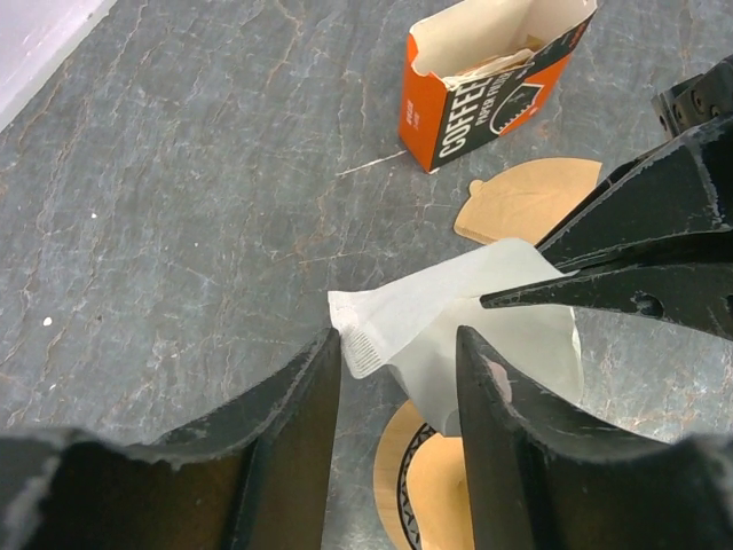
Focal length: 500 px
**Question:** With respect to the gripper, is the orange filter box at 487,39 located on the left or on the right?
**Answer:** Right.

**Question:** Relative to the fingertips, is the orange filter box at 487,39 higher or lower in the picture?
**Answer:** Higher.

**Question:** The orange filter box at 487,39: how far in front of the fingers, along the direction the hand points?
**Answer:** 0.324 meters.

